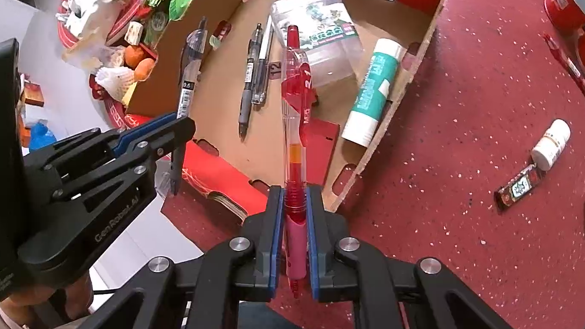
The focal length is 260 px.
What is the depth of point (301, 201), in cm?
10.9
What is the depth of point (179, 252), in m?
1.01
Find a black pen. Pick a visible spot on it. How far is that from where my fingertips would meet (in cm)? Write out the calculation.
Where the fingertips would meet: at (297, 197), depth ≈ 12.9 cm
Black pen: at (256, 40), depth ≈ 30.1 cm
Ahead = object depth − fingertip depth = 30.1 − 12.9 = 17.2 cm
Right of the fingertips ≈ -4.8 cm
Down from the fingertips ≈ -13.8 cm
Distance = √(ahead² + right² + down²) = √(17.2² + (-4.8)² + (-13.8)²) = 22.6 cm
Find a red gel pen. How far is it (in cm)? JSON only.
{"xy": [296, 85], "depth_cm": 11.3}
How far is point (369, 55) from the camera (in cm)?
27.2
